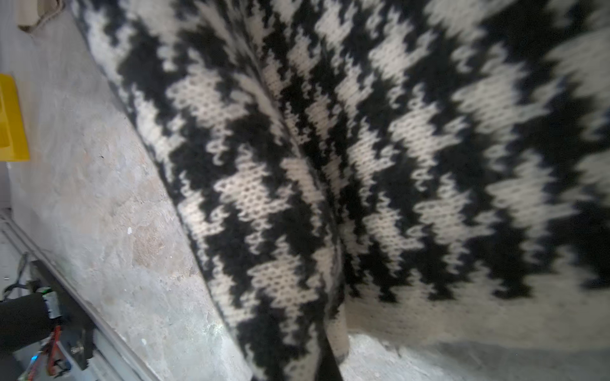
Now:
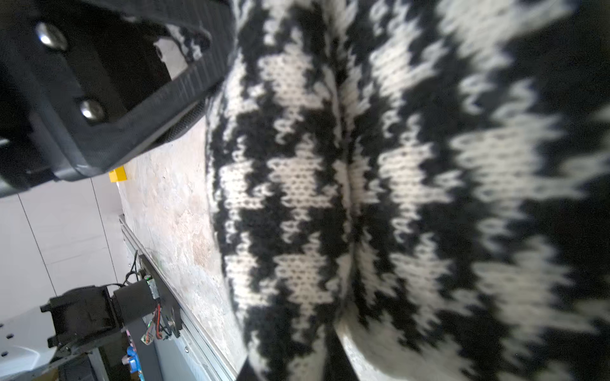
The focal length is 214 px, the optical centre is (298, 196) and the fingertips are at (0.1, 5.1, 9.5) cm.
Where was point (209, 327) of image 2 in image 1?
[142, 346]
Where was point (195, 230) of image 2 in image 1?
[142, 222]
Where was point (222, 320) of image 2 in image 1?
[166, 333]
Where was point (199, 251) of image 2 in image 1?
[143, 249]
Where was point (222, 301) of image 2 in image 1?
[170, 308]
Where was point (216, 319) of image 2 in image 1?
[155, 333]
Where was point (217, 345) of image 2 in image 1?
[150, 369]
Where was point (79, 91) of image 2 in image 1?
out of view
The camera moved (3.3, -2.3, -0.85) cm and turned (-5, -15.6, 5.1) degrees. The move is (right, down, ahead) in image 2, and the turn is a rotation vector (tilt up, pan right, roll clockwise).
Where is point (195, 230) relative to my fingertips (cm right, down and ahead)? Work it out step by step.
Same point in image 1: (142, 222)
Lens distortion: small
Corrected for the turn = (142, 222) rotated by (5, 15.6, -5.1) degrees = (220, 210)
Parallax in x = 220 - 195 = 25 px
Pixels from centre = 220 - 298 = -78 px
Depth = (focal length · move right - pixels from centre · move ahead) / parallax = (214 · 3.3 - (-78) · (-0.85)) / 25 = (706.2 - 66.3) / 25 = 639.9 / 25 = 25.6 cm
Right of the camera ≈ -12.3 cm
Down from the camera ≈ 3.8 cm
Offset = (right, down, depth) - fingertips = (-12.3, 3.8, 25.6) - (0.1, 5.1, 9.5) = (-12.4, -1.3, 16.1) cm
Between the fingers? no
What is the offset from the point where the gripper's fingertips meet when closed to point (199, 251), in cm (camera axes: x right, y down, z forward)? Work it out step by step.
Same point in image 1: (143, 249)
Lens distortion: small
Corrected for the turn = (143, 249) rotated by (5, 15.6, -5.1) degrees = (224, 233)
Parallax in x = 224 - 199 = 25 px
Pixels from centre = 224 - 298 = -74 px
Depth = (focal length · move right - pixels from centre · move ahead) / parallax = (214 · 3.3 - (-74) · (-0.85)) / 25 = (706.2 - 62.9) / 25 = 643.3 / 25 = 25.7 cm
Right of the camera ≈ -11.9 cm
Down from the camera ≈ 6.2 cm
Offset = (right, down, depth) - fingertips = (-11.9, 6.2, 25.7) - (0.1, 5.1, 9.5) = (-12.0, 1.1, 16.2) cm
Between the fingers? no
